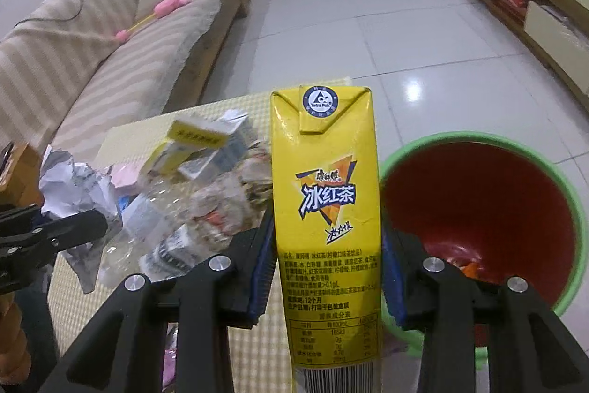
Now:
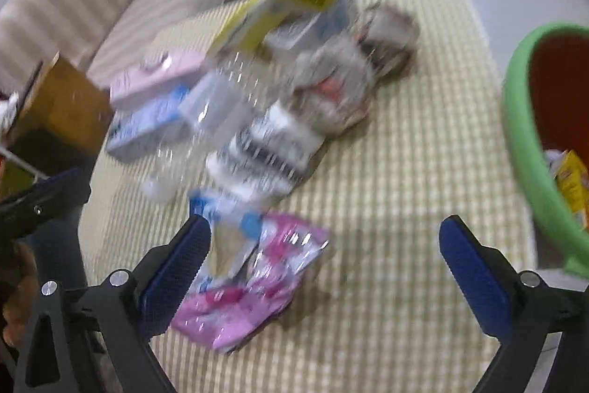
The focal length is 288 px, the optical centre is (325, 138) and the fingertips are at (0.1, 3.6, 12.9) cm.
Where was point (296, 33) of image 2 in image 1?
[199, 167]
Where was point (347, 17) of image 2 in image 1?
[245, 144]
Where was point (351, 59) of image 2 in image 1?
[232, 196]
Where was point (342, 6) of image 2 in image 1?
[237, 139]
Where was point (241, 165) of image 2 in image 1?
[162, 268]
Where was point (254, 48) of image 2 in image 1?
[173, 172]
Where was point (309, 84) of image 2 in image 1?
[201, 215]
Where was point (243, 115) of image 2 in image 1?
[164, 228]
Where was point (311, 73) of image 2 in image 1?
[201, 208]
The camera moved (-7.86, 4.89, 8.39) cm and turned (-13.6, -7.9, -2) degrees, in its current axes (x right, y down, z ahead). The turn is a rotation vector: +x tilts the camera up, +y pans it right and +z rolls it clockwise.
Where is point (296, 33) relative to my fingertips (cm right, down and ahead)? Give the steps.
Match in image 1: (199, 167)
Lens distortion: too large to triangulate
Depth ≈ 25.8 cm
Right of the camera ≈ -2.8 cm
Down from the camera ≈ -9.9 cm
Offset = (right, down, depth) − fingertips = (-2.8, -9.9, 25.8) − (0.1, 3.6, 12.9) = (-2.9, -13.5, 12.9) cm
Between the fingers? no
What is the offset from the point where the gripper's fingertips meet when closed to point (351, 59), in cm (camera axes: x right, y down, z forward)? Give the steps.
Match in image 1: (232, 196)
Lens distortion: too large to triangulate
Depth ≈ 22.4 cm
Right of the camera ≈ 2.1 cm
Down from the camera ≈ -6.3 cm
Offset = (right, down, depth) − fingertips = (2.1, -6.3, 22.4) − (0.1, 3.6, 12.9) = (2.0, -9.9, 9.5) cm
Between the fingers? no
